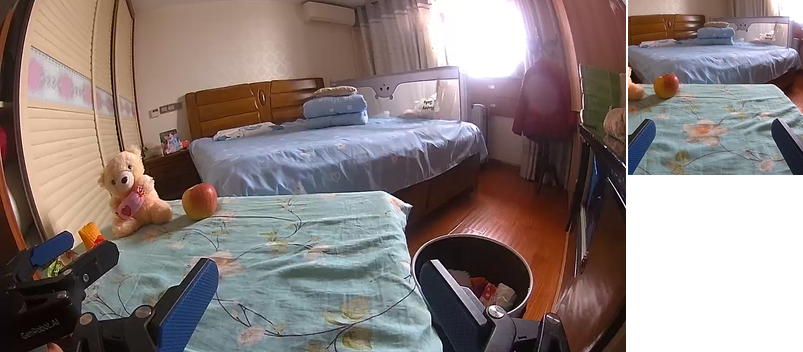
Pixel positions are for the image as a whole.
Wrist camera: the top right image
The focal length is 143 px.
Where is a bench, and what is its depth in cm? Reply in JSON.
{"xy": [719, 149], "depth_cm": 26.6}
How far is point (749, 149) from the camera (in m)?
0.261
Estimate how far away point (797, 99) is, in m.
1.417
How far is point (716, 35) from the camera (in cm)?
191.7
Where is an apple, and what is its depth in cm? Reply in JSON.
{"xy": [666, 85], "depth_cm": 45.9}
